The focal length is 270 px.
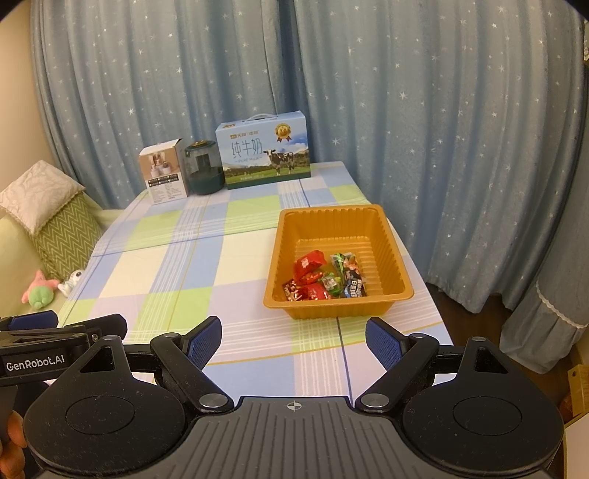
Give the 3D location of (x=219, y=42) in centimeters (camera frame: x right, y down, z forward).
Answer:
(-28.9, -83.5, 82.8)

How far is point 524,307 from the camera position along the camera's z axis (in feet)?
3.111

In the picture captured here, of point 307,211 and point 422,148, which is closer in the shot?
point 307,211

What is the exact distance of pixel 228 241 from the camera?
0.642m

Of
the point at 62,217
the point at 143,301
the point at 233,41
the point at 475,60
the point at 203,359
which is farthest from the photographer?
the point at 62,217

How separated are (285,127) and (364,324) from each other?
0.625m

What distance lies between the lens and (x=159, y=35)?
785 mm

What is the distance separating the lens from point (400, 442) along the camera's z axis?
42 millimetres

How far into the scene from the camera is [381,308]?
407 millimetres

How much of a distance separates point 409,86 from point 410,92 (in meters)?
0.022

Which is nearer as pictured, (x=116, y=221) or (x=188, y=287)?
(x=188, y=287)

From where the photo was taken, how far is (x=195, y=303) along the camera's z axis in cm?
49.6

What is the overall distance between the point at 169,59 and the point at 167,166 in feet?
1.780

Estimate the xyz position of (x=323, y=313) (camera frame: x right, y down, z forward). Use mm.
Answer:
(47, 90, 420)

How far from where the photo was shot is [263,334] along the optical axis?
427 mm

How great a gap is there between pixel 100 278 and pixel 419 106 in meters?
1.129

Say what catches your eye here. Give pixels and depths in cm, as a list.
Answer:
- orange plastic tray (394, 251): 45.0 cm

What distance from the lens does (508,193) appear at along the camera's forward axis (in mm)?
851
